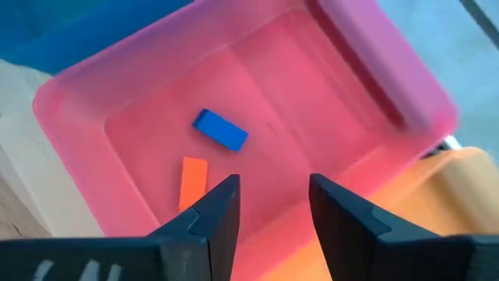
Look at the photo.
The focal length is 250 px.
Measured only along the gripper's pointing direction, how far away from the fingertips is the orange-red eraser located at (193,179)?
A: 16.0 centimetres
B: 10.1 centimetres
B

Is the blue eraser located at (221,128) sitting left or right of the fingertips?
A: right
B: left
B

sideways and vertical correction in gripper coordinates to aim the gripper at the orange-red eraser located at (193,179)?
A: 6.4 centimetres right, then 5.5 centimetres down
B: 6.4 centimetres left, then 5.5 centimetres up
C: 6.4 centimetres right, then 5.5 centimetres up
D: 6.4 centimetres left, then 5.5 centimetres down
D

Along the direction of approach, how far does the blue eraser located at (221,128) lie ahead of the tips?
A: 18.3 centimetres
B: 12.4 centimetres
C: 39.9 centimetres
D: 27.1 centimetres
B

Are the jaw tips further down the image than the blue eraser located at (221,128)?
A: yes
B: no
A

